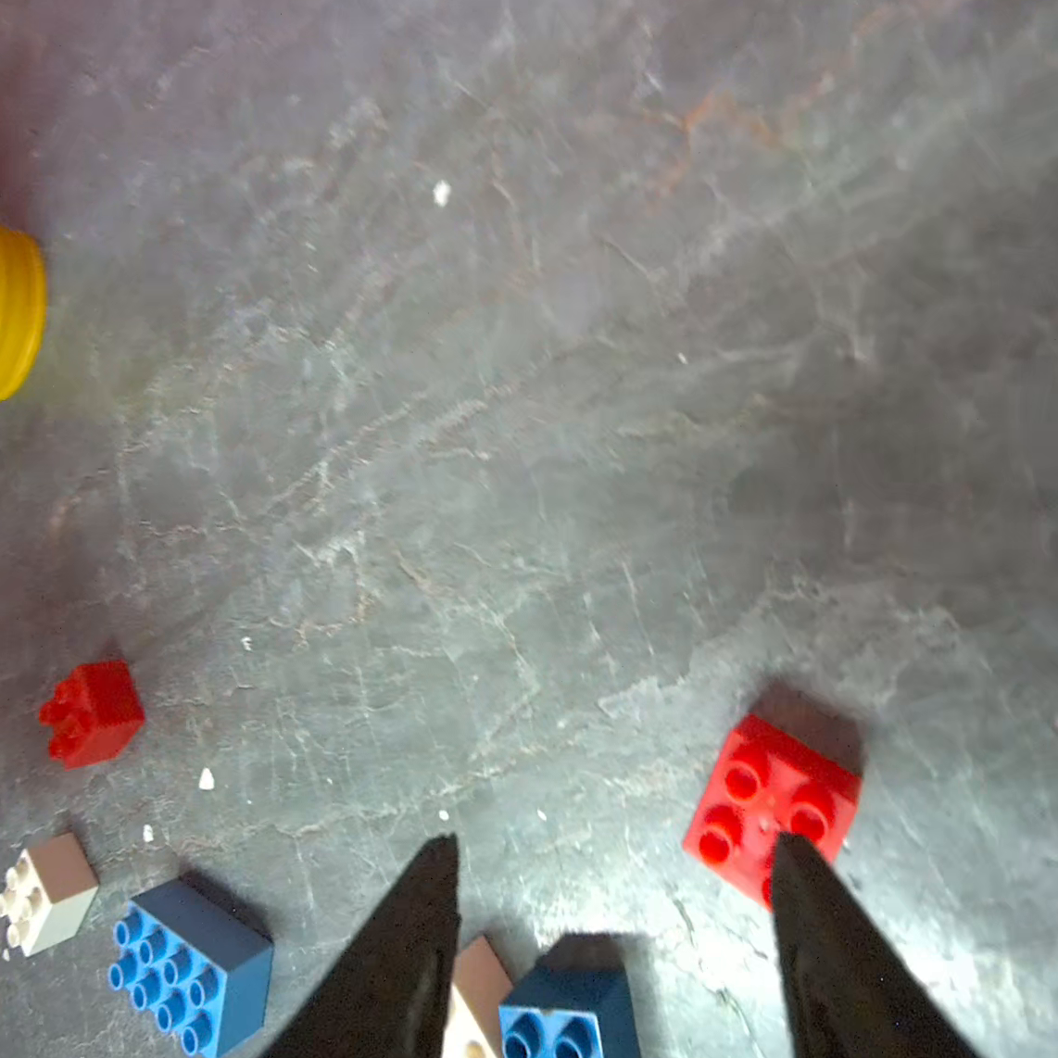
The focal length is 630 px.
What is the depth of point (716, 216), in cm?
17.9
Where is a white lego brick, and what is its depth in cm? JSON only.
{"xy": [52, 884], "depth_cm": 28.3}
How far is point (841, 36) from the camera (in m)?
0.167
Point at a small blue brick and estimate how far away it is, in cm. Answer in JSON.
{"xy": [194, 964], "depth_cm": 23.3}
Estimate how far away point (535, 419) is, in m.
0.202
